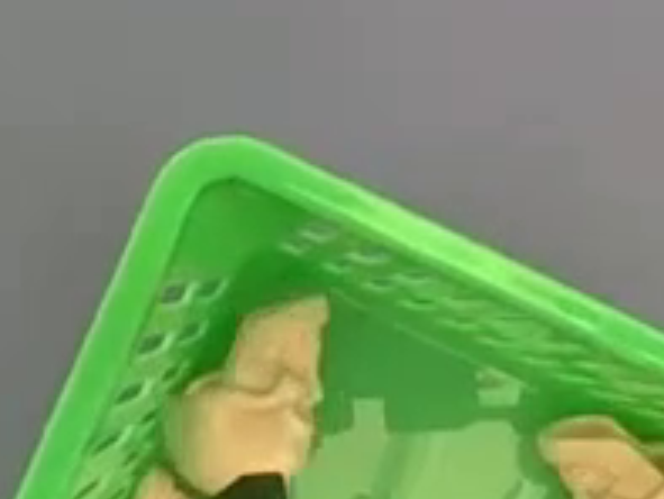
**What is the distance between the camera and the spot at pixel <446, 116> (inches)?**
7.2 in

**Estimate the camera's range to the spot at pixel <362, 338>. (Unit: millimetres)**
180 mm

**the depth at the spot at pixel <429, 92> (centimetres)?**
18.1 cm

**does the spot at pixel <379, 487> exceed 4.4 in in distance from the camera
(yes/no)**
Yes

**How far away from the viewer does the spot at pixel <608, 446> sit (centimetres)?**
17.1 cm

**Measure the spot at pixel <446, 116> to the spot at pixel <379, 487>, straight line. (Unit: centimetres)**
6.3 cm

